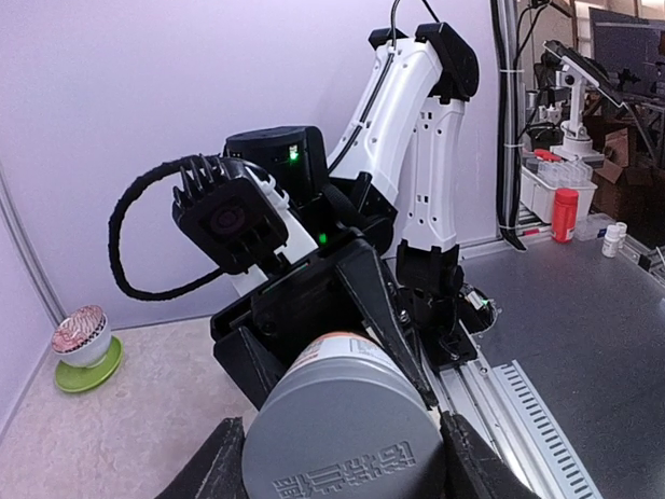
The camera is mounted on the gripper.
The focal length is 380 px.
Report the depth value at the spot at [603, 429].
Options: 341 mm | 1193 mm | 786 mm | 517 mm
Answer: 341 mm
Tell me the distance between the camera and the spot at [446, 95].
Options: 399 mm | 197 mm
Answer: 399 mm
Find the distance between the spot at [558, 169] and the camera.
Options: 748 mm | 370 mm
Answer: 748 mm
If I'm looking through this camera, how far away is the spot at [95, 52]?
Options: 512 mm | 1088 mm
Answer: 512 mm
